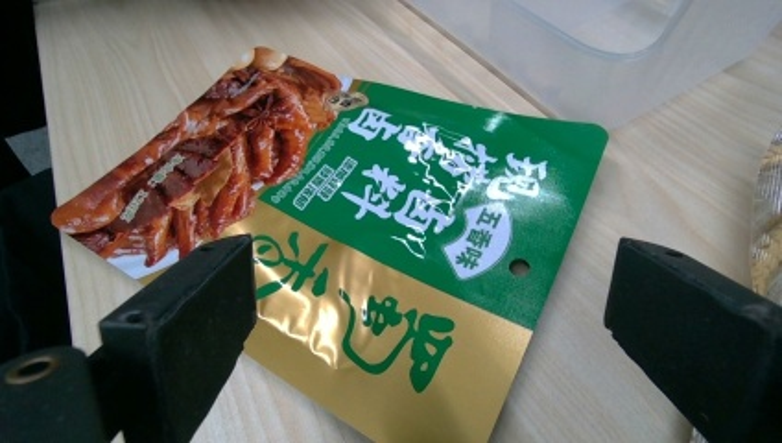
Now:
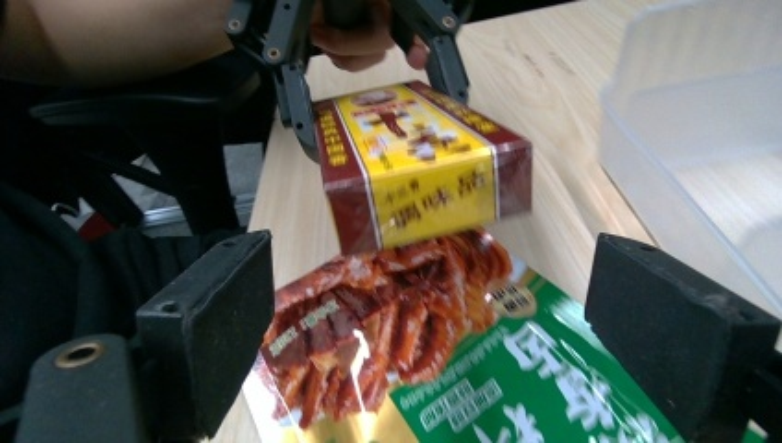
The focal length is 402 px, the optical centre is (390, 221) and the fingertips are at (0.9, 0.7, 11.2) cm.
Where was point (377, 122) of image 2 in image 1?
out of view
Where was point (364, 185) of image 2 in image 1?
out of view
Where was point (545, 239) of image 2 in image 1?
[363, 59]
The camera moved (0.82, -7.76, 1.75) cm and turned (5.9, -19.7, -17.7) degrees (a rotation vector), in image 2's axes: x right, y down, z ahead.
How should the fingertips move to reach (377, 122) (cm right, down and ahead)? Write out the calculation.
Same point in image 1: out of view, so can't triangulate
Depth ≈ 15.0 cm
Right of the camera = (x − centre x) × depth ÷ focal length = (377 − 390) × 15.0 ÷ 402 = -0.5 cm
Down from the camera = (y − centre y) × depth ÷ focal length = (122 − 221) × 15.0 ÷ 402 = -3.7 cm
From the fingertips = (right, down, depth) − fingertips = (-0.5, -3.7, 15.0) − (0.9, 0.7, 11.2) = (-1.4, -4.4, 3.8) cm
Between the fingers? no
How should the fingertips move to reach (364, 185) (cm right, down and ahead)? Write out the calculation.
Same point in image 1: out of view, so can't triangulate
Depth ≈ 10.6 cm
Right of the camera = (x − centre x) × depth ÷ focal length = (364 − 390) × 10.6 ÷ 402 = -0.7 cm
Down from the camera = (y − centre y) × depth ÷ focal length = (185 − 221) × 10.6 ÷ 402 = -0.9 cm
From the fingertips = (right, down, depth) − fingertips = (-0.7, -0.9, 10.6) − (0.9, 0.7, 11.2) = (-1.6, -1.6, -0.6) cm
Between the fingers? maybe
